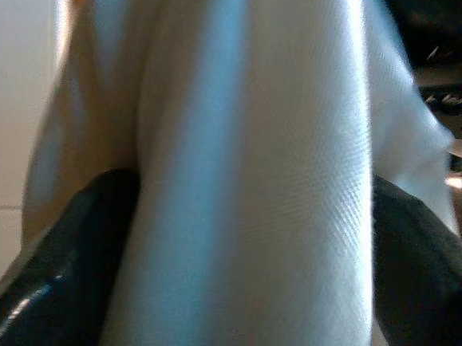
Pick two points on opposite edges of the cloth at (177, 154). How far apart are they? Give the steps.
Physical size ≈ 12.9 cm
Endpoints: (34, 154), (444, 154)
Apparent size = 444 − 34 = 410 px
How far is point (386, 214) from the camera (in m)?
0.068
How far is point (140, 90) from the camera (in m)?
0.081
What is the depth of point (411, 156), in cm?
9.4
